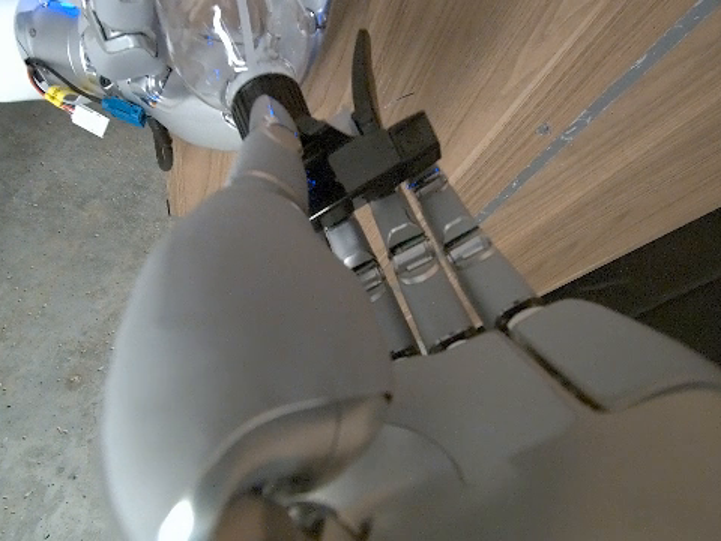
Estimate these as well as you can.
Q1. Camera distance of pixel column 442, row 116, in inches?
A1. 15.9

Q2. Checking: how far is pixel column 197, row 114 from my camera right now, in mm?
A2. 229

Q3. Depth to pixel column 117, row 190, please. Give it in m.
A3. 0.832

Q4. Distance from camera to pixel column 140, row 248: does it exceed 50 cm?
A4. yes

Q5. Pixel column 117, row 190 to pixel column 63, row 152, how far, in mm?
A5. 151

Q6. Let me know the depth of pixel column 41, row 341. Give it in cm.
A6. 66.5

